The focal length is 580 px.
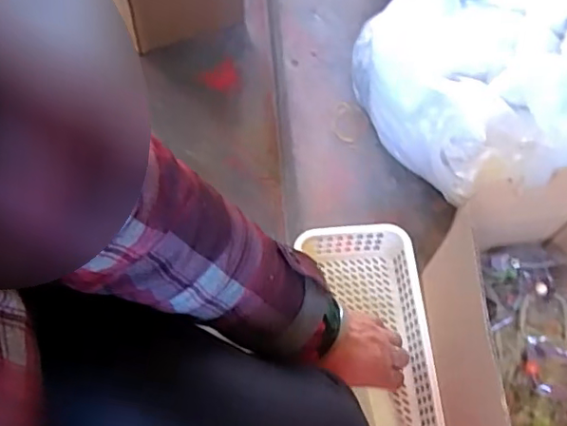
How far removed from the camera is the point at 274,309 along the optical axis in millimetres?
452

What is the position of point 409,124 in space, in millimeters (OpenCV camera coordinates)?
(139, -95, 652)

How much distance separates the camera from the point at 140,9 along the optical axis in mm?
992

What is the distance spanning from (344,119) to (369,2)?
18.9 cm

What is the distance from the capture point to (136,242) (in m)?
0.353

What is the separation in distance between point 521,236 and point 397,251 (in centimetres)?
14.5

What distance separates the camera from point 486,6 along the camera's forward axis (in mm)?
698

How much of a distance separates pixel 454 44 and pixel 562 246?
241 mm

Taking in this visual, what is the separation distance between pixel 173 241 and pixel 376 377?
0.858 feet

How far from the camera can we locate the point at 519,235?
1.848ft

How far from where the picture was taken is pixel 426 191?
71.6 cm

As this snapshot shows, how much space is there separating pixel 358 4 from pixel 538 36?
26.4 cm

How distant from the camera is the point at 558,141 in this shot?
2.005 feet

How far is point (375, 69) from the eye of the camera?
653mm

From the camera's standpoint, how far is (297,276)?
0.473 meters

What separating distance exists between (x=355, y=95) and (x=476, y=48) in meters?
0.170

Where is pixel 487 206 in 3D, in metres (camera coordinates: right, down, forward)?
(0.179, -0.004, 0.512)

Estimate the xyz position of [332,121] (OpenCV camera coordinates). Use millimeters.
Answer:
(65, -115, 769)
